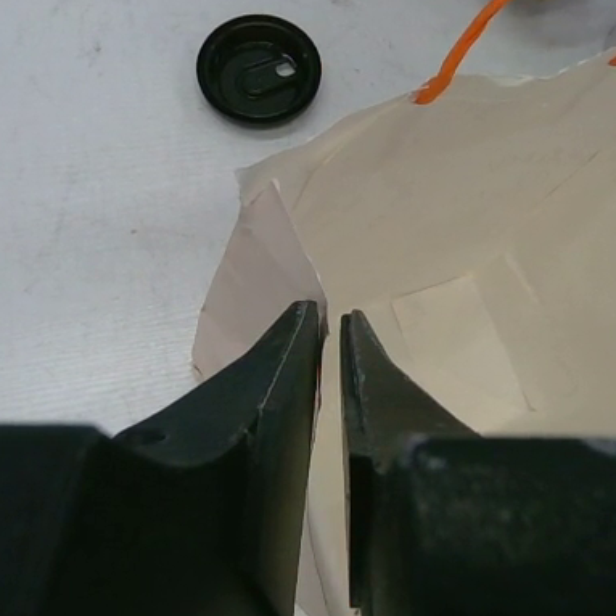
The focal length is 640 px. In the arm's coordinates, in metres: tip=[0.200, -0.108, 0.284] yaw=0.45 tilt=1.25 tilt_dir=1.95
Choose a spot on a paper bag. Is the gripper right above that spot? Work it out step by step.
Paper bag: pixel (529, 295)
Where the gripper would land: (259, 419)
Gap right in the image: about 0.162 m
Gap up in the image: about 0.075 m
Image right, in the arm's axes = (cos(yaw), sin(yaw)) = (cos(0.45), sin(0.45)) = (0.900, 0.435)
Image up, in the arm's axes = (-sin(yaw), cos(yaw)) = (-0.435, 0.900)
Move = gap right * image right + gap up * image up = 0.162 * (0.900, 0.435) + 0.075 * (-0.435, 0.900) = (0.113, 0.138) m
Target = tip + move = (0.200, -0.108) + (0.113, 0.138) = (0.313, 0.030) m
Length of the move = sqrt(0.113^2 + 0.138^2) = 0.178 m
Lined up (within 0.02 m)? 0.178 >= 0.02, so no
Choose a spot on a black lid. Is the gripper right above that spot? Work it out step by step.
Black lid: pixel (258, 66)
Where the gripper would land: (259, 419)
Gap right in the image: about -0.016 m
Gap up in the image: about 0.256 m
Image right, in the arm's axes = (cos(yaw), sin(yaw)) = (cos(0.45), sin(0.45)) = (0.900, 0.435)
Image up, in the arm's axes = (-sin(yaw), cos(yaw)) = (-0.435, 0.900)
Move = gap right * image right + gap up * image up = -0.016 * (0.900, 0.435) + 0.256 * (-0.435, 0.900) = (-0.126, 0.223) m
Target = tip + move = (0.200, -0.108) + (-0.126, 0.223) = (0.074, 0.115) m
Length of the move = sqrt((-0.126)^2 + 0.223^2) = 0.256 m
Lined up (within 0.02 m)? 0.256 >= 0.02, so no
